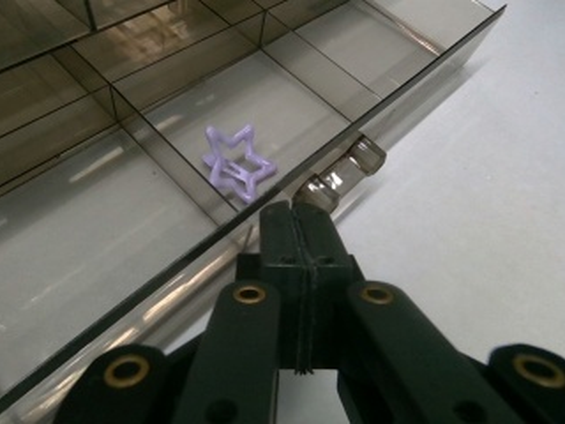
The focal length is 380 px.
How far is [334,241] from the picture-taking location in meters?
0.08

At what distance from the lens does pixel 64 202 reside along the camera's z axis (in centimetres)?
11.8

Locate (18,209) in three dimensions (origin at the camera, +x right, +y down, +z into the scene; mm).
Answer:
(-83, -1, 114)

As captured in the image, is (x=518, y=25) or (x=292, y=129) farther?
(x=518, y=25)

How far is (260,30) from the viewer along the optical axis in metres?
0.16

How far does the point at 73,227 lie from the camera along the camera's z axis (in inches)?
4.51

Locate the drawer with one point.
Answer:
(96, 306)

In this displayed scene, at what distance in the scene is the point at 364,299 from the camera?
0.223 feet

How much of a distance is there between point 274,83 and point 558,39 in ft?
0.56

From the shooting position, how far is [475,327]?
0.403ft

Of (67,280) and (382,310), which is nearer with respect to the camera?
(382,310)

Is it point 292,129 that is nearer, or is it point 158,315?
point 158,315

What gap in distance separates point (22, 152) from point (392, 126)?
0.451 feet

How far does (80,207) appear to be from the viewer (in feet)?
0.39

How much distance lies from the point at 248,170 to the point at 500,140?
111 millimetres

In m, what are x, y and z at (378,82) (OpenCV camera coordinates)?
(0.043, -0.058, 0.176)

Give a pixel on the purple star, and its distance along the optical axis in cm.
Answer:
(237, 163), 13.8 cm

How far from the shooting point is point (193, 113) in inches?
5.76

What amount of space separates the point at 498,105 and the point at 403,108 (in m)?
0.05
